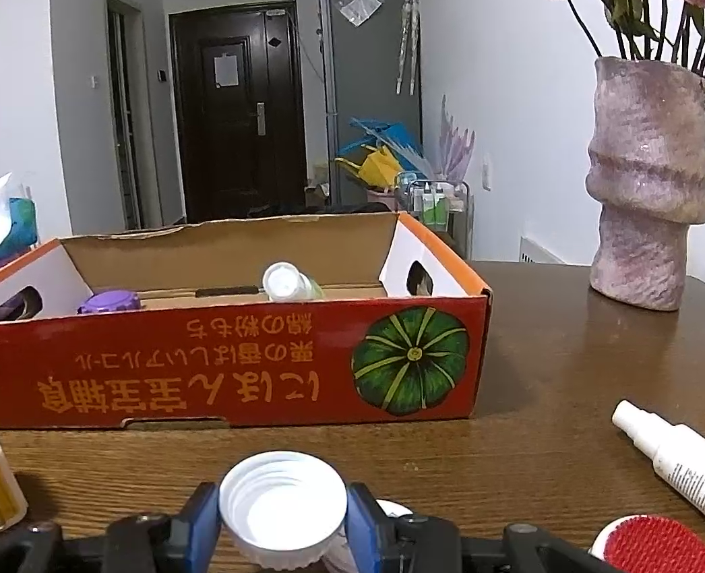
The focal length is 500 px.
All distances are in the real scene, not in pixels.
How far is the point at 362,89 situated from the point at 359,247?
2.610 meters

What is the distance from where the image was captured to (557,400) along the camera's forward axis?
0.278 meters

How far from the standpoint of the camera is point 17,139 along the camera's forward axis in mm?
2240

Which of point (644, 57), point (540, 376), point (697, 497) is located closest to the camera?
point (697, 497)

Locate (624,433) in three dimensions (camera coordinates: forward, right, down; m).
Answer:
(0.244, 0.156, 0.074)

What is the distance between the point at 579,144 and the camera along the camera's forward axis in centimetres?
107.2

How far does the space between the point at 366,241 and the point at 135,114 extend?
3.857 metres

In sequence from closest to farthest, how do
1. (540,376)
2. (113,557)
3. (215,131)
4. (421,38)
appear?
(113,557) → (540,376) → (421,38) → (215,131)

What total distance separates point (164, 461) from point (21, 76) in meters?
2.841

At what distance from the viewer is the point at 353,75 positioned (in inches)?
108.99

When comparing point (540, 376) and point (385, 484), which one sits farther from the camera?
point (540, 376)

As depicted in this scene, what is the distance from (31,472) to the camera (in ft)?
0.660

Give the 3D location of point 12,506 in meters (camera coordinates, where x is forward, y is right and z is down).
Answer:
(0.163, -0.145, 0.090)

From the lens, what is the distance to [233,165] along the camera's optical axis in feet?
14.893

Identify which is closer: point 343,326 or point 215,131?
point 343,326

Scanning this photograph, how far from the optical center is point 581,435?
0.244 m

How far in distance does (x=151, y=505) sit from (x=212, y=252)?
11.23 inches

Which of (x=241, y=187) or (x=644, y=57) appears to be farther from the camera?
(x=241, y=187)

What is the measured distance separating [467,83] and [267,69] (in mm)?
2890

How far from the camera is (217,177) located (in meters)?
4.555

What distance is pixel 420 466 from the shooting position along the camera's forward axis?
0.221 metres

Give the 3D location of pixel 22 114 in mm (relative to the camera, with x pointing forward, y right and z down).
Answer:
(2202, -1727, -1037)

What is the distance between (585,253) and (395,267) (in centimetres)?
82.5
